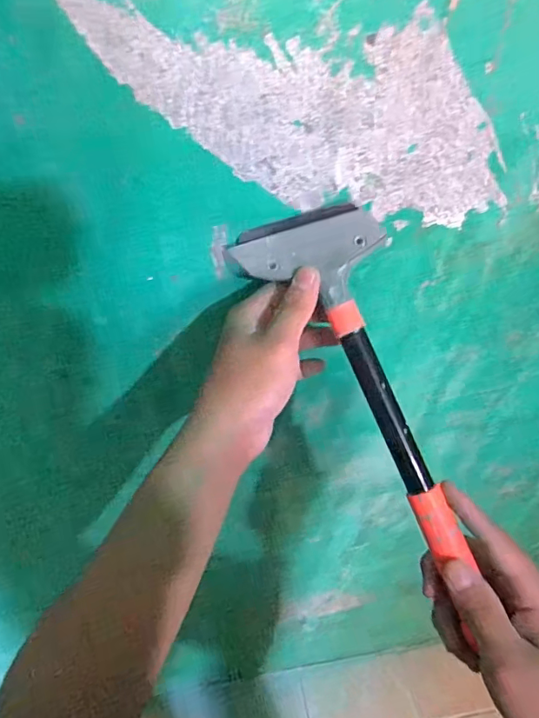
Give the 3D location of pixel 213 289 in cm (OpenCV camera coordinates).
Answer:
(-4.3, -5.4, 37.9)

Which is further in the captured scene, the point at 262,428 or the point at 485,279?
the point at 485,279

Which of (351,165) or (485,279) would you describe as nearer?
(351,165)

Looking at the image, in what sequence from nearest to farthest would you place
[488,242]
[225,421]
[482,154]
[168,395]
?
[225,421] < [482,154] < [488,242] < [168,395]

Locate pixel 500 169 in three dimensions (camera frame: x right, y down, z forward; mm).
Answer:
(164, -135, 350)

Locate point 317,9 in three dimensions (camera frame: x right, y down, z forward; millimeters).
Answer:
(25, -184, 260)

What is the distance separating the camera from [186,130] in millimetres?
292

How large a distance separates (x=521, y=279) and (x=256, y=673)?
4.287ft

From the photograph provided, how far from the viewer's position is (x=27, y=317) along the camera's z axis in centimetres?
36.6

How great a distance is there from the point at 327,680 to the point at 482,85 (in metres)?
1.46

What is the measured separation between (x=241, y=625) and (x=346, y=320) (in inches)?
50.30

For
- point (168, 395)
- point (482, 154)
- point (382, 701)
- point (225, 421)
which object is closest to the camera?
point (225, 421)

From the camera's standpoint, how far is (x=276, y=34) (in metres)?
0.27

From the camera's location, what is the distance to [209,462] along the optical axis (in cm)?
30.9

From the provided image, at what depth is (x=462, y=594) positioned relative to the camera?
312 mm

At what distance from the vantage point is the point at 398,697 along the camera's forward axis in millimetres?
1287

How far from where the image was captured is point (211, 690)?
52.04 inches

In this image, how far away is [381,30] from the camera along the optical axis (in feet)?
0.90

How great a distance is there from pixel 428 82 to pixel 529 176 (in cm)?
11.8

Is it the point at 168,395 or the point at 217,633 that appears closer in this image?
the point at 168,395

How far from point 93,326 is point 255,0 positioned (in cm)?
24.1

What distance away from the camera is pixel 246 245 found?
13.61 inches

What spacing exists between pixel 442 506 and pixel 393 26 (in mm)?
292
